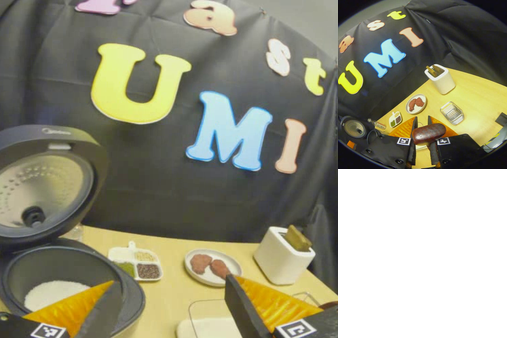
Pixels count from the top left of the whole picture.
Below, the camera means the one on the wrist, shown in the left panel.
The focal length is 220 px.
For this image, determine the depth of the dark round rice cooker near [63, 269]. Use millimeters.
roughly 385 mm
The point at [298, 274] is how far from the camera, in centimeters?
roughly 59.1 cm
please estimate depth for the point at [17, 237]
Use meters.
roughly 0.304 m
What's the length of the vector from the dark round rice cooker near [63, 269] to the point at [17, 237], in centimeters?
roughly 14.2 cm
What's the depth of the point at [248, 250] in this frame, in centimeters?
roughly 88.9 cm
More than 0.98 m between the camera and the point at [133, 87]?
nope
